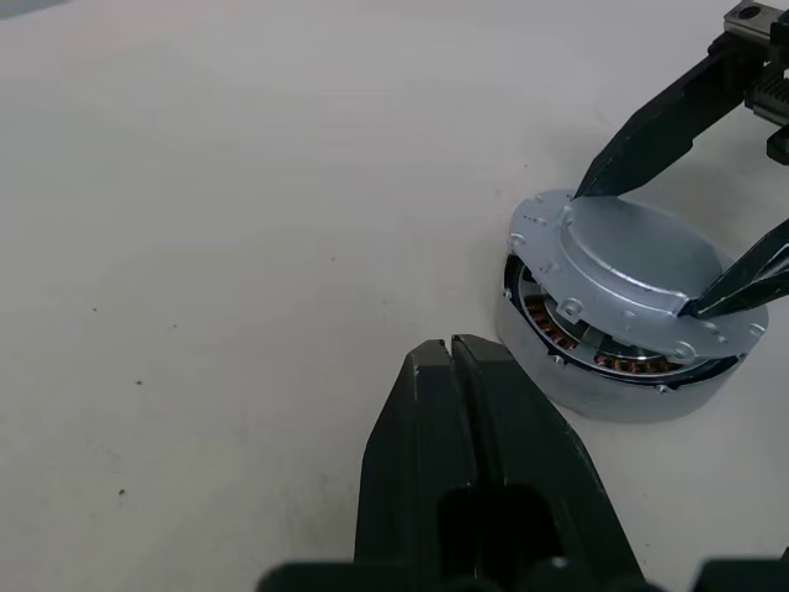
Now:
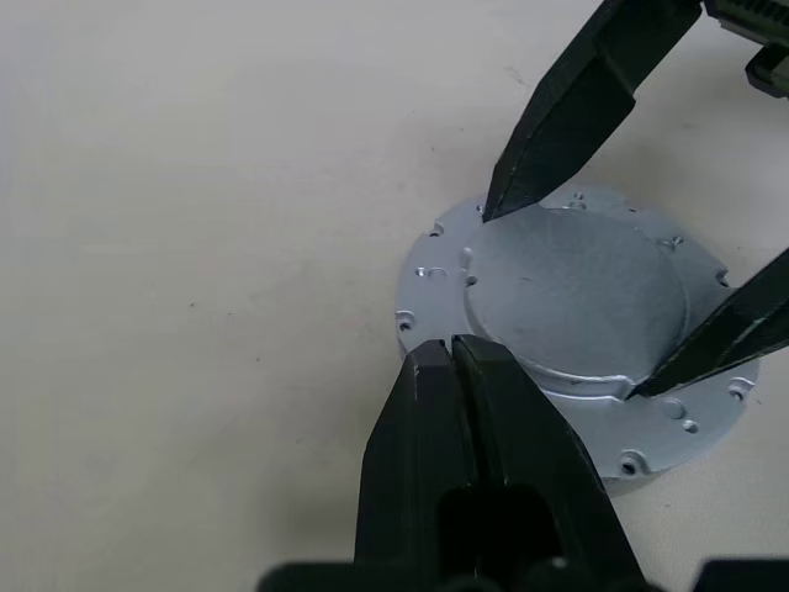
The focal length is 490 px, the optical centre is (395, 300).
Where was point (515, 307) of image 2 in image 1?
[587, 271]
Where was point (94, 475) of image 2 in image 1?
[269, 353]
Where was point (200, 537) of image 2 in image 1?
[346, 399]
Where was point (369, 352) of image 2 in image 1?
[468, 300]
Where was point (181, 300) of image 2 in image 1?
[329, 248]
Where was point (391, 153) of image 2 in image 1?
[490, 164]
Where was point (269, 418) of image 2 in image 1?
[394, 333]
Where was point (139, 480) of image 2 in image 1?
[302, 360]
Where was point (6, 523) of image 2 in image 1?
[211, 374]
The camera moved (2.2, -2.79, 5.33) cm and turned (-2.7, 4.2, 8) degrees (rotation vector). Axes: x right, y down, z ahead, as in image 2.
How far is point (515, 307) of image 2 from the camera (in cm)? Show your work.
Match in image 1: (587, 271)
Lens distortion: small
Corrected for the turn = (587, 271) rotated by (2.7, -4.2, -8) degrees = (540, 225)
Shift in y = 225 - 307 = -82 px
Pixels from centre = 225 - 300 = -75 px
Depth = (focal length · move down - pixels from centre · move ahead) / shift = (490 · (-2.79) - (-75) · 5.33) / (-82) = (-1367.1 - (-399.75)) / (-82) = -967.35 / (-82) = 11.8 cm
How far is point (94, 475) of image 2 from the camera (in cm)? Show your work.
Match in image 1: (269, 353)
Lens distortion: small
Corrected for the turn = (269, 353) rotated by (2.7, -4.2, -8) degrees = (238, 350)
Shift in x = 238 - 94 = 144 px
Pixels from centre = 238 - 395 = -157 px
Depth = (focal length · move right - pixels from centre · move ahead) / shift = (490 · 2.2 - (-157) · 5.33) / 144 = (1078 - (-836.81)) / 144 = 1914.81 / 144 = 13.3 cm
